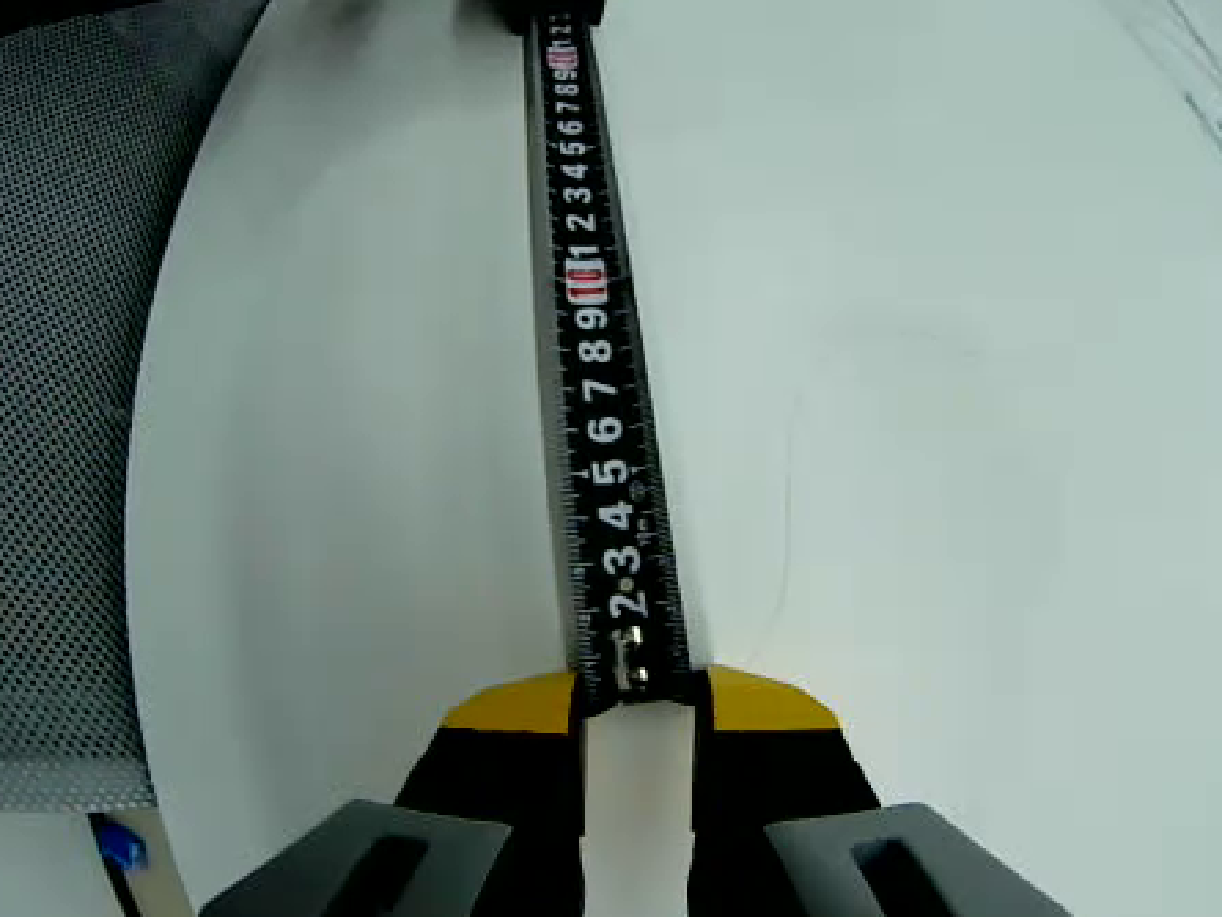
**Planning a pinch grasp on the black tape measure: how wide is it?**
2.3 cm

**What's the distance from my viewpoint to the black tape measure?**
12.5 cm

